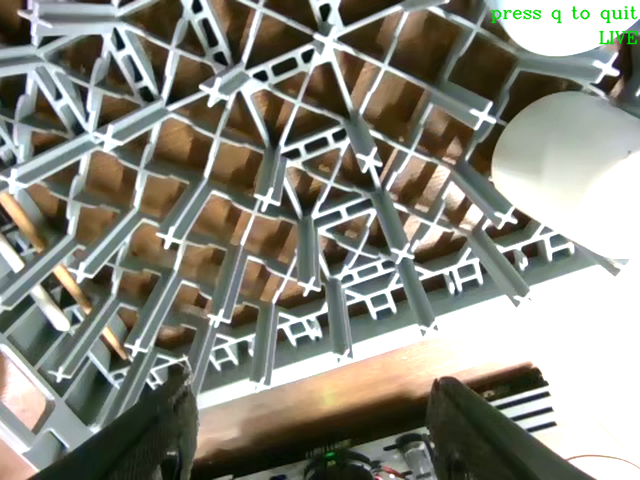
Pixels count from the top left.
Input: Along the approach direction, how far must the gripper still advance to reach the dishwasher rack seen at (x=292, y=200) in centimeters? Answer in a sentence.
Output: For the fingertips to be even with the dishwasher rack seen at (x=292, y=200), the arm must advance 20.0 cm.
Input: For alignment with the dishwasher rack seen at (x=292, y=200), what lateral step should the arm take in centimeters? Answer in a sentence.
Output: Centering the tool tip on the dishwasher rack seen at (x=292, y=200) calls for a sideways translation of 1.5 cm to the left.
